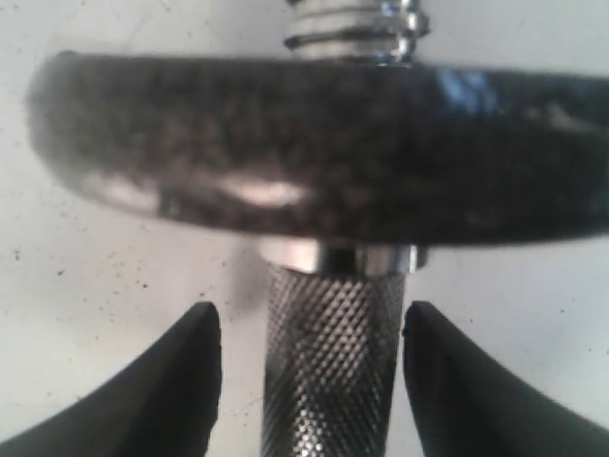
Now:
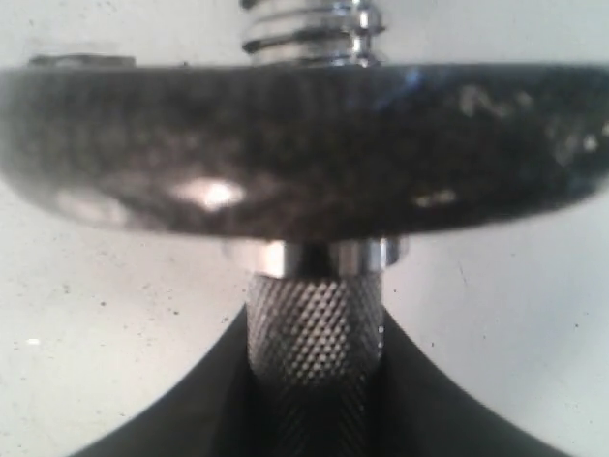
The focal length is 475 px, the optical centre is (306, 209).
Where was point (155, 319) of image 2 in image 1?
[120, 293]
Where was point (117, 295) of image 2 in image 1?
[77, 264]
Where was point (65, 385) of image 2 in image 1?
[11, 363]
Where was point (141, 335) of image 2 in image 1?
[103, 310]
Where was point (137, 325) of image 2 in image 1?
[98, 299]
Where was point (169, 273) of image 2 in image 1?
[140, 242]
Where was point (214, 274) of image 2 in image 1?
[191, 246]
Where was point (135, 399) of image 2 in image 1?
[92, 380]
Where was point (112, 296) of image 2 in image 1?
[71, 265]
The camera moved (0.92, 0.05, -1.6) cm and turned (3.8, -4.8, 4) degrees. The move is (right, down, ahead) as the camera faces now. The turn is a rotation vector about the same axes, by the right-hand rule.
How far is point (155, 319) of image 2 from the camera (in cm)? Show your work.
In image 1: (120, 293)
Lens distortion: small
Corrected for the turn = (120, 293) rotated by (-3.8, 4.8, -4) degrees = (169, 334)
Shift in y = 334 - 319 = 15 px
Pixels from centre = 334 - 209 = 125 px
Depth = (focal length * move down - pixels from centre * move ahead) / shift = (475 * 0.05 - 125 * (-1.6)) / 15 = (23.75 - (-200)) / 15 = 223.75 / 15 = 14.9 cm
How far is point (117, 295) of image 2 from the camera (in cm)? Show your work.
In image 1: (77, 264)
Lens distortion: small
Corrected for the turn = (77, 264) rotated by (-3.8, 4.8, -4) degrees = (127, 308)
Shift in y = 308 - 295 = 13 px
Pixels from centre = 308 - 209 = 99 px
Depth = (focal length * move down - pixels from centre * move ahead) / shift = (475 * 0.05 - 99 * (-1.6)) / 13 = (23.75 - (-158.4)) / 13 = 182.15 / 13 = 14.0 cm
